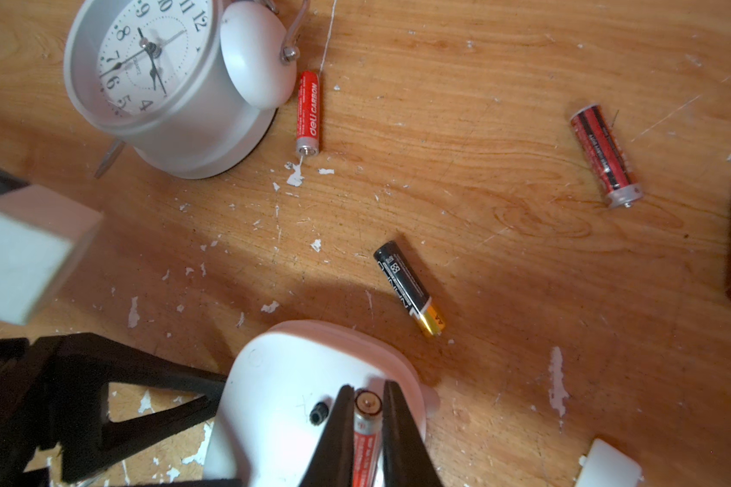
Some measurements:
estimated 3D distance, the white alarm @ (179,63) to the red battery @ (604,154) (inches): 8.8
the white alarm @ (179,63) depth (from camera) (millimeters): 161
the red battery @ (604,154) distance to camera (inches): 5.4
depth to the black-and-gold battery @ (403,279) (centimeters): 14.6
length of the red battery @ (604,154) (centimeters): 4.8
